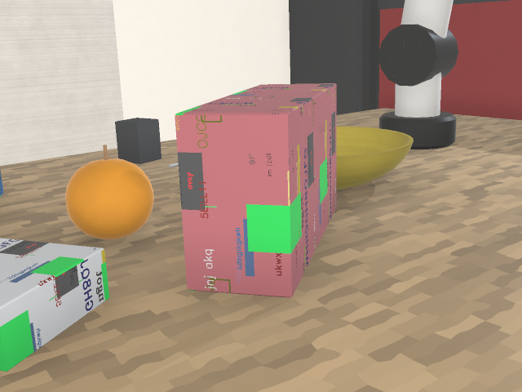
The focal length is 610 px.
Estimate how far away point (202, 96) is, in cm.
400.3
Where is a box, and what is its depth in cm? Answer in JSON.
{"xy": [257, 186], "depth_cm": 30.9}
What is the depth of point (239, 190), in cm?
31.2
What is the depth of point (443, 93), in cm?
98.8
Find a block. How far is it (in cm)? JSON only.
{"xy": [138, 140], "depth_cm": 67.0}
